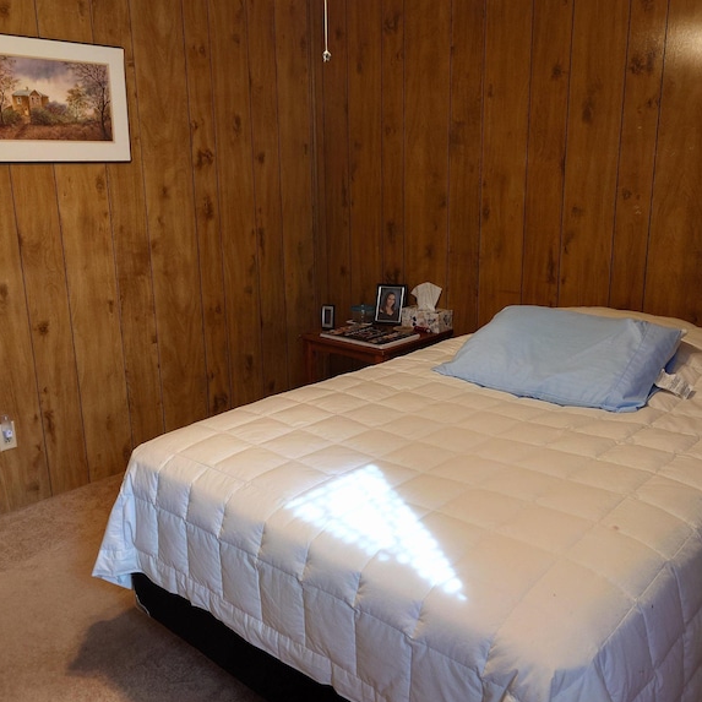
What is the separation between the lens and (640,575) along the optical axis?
4.37 ft

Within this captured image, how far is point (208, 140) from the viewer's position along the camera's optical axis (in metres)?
3.43

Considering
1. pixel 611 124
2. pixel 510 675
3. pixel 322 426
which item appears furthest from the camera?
pixel 611 124

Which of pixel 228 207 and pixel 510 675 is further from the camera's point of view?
pixel 228 207

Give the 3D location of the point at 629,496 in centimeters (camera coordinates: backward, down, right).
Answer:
(-161, 33, 63)

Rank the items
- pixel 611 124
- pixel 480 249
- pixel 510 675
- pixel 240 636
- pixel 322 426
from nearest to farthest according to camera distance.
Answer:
pixel 510 675, pixel 240 636, pixel 322 426, pixel 611 124, pixel 480 249

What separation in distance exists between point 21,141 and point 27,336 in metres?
0.78

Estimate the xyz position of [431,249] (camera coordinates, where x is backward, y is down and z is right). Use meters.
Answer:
(-3.49, -0.50, 0.40)

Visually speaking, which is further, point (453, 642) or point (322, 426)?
point (322, 426)

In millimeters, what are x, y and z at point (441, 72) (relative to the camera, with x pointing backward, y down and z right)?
(-3296, -1296, 422)

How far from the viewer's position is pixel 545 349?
244 cm

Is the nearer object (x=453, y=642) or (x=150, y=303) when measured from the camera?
(x=453, y=642)

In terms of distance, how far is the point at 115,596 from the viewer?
7.81ft

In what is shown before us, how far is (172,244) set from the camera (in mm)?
3360

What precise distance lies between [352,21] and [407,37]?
14.4 inches

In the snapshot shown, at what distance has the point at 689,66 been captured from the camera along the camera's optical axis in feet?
8.48

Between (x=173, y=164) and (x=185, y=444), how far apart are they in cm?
176

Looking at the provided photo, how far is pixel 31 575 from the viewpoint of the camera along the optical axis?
2.51 meters

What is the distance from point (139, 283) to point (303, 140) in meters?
1.25

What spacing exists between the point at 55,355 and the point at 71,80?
3.76 ft

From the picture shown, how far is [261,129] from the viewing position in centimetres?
363

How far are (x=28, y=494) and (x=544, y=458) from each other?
7.39ft

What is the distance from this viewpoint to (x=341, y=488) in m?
1.70
